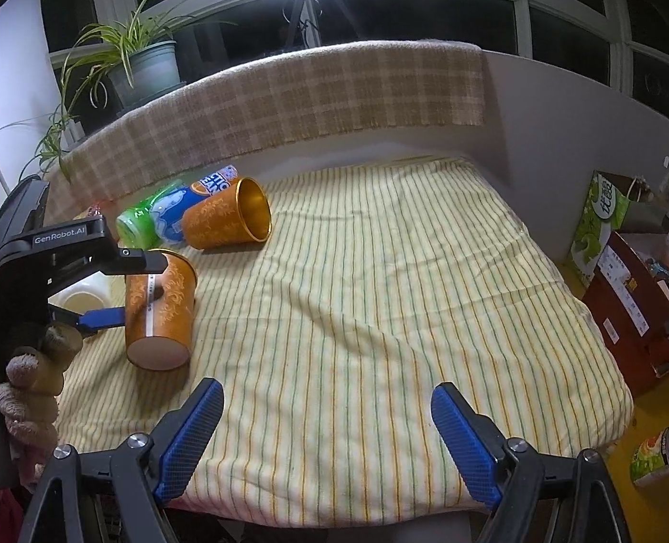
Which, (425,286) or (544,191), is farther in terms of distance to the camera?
(544,191)

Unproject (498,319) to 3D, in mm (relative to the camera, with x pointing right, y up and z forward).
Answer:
(123, -34, 195)

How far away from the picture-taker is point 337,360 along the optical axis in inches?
7.73

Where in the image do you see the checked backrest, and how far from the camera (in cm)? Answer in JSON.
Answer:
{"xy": [299, 97], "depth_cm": 34.8}

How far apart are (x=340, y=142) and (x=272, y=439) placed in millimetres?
383

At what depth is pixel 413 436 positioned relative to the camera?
0.485 feet

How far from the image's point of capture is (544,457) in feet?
0.182

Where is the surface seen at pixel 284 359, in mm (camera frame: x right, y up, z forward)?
(-36, -63, 203)

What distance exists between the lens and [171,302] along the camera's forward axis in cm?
20.2

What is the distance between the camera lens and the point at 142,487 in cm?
4.2

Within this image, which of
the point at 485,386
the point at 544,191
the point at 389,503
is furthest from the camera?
the point at 544,191

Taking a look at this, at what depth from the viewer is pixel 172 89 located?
1.333ft

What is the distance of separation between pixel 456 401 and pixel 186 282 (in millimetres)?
220

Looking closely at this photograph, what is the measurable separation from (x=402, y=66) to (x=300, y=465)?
444 millimetres

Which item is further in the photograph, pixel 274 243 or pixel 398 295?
pixel 274 243

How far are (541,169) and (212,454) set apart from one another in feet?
2.037

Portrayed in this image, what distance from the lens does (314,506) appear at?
0.123 meters

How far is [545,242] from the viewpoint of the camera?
1.741ft
